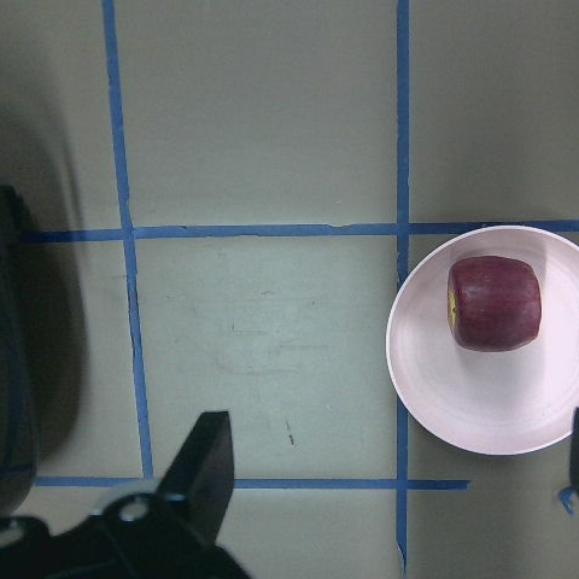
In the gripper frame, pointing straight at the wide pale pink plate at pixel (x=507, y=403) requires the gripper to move down.
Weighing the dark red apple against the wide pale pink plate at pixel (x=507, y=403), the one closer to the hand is the dark red apple.
